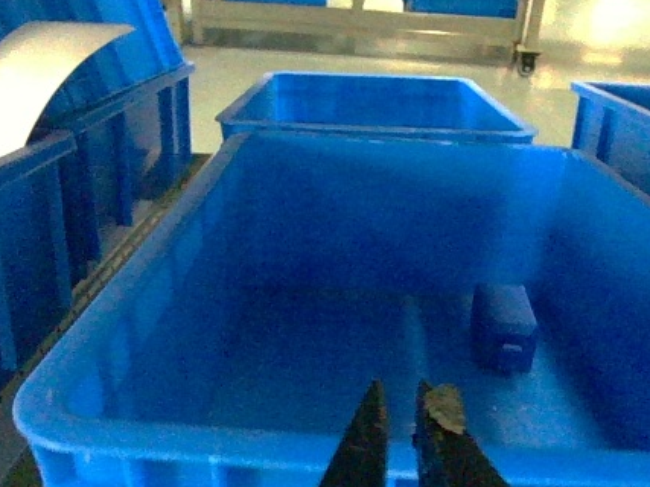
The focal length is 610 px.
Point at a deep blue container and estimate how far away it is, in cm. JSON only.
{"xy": [388, 107], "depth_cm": 96.9}
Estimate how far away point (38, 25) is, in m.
0.534
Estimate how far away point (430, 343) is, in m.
0.536
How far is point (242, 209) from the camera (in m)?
0.520
